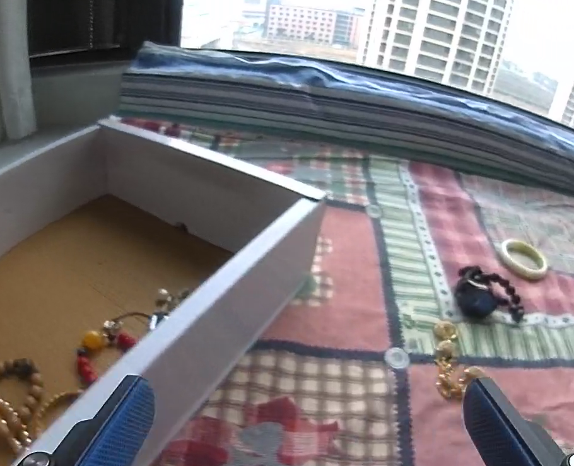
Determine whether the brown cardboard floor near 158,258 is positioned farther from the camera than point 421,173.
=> no
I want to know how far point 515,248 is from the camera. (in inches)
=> That's 19.5 in.
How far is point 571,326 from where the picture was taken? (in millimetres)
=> I'd estimate 370 mm.
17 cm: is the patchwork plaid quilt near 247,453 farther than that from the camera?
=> yes
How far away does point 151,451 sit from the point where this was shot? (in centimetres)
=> Roughly 22.2 cm from the viewpoint.
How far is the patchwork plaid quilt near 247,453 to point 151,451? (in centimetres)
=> About 6.8 cm, straight-line.
